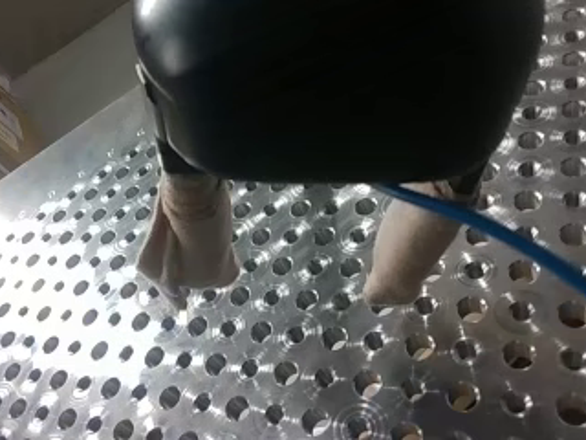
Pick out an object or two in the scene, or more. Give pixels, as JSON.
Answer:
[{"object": "glossy black housing", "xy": [339, 83]}]

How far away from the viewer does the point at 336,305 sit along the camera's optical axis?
193 mm

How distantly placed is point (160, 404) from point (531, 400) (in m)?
0.121

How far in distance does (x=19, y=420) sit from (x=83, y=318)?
4.6 centimetres

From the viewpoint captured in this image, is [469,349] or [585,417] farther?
[469,349]

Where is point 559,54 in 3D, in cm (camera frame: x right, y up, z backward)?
(10.6, 6.6, -22.8)

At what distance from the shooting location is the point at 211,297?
217 mm

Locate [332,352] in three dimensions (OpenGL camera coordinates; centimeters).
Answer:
(1.3, -4.4, -18.2)

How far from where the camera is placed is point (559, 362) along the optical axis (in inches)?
6.08

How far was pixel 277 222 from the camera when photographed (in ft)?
0.750

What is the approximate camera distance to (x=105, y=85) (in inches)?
73.81

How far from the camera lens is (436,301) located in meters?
0.180

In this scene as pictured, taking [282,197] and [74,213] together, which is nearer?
[282,197]

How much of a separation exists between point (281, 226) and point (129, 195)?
9.6cm

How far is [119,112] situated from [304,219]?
16.7 centimetres

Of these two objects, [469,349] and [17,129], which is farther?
[17,129]

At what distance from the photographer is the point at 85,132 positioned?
0.335 meters

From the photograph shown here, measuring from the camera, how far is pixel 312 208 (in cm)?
22.6
